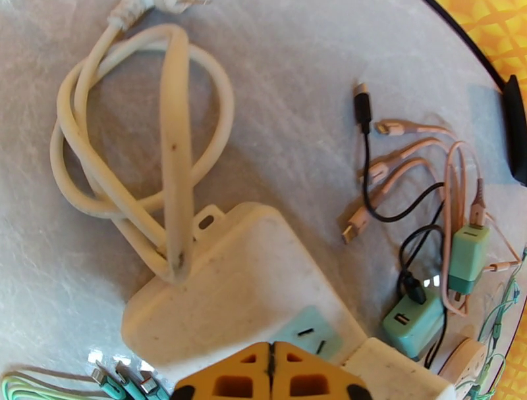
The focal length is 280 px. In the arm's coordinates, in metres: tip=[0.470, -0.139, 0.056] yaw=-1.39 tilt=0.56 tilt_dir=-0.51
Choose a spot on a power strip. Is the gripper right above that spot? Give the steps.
Power strip: pixel (224, 283)
Where the gripper would land: (261, 334)
Gap right in the image: about -0.014 m
Gap up in the image: about 0.023 m
Image right, in the arm's axes = (cos(yaw), sin(yaw)) = (cos(-1.39), sin(-1.39)) = (0.180, -0.984)
Image up, in the arm's axes = (-sin(yaw), cos(yaw)) = (0.984, 0.180)
Move = gap right * image right + gap up * image up = -0.014 * (0.180, -0.984) + 0.023 * (0.984, 0.180) = (0.020, 0.018) m
Target = tip + move = (0.470, -0.139) + (0.020, 0.018) = (0.490, -0.121) m
Distance to move = sqrt(0.020^2 + 0.018^2) = 0.027 m
Lined up (within 0.02 m)? 0.027 >= 0.02, so no
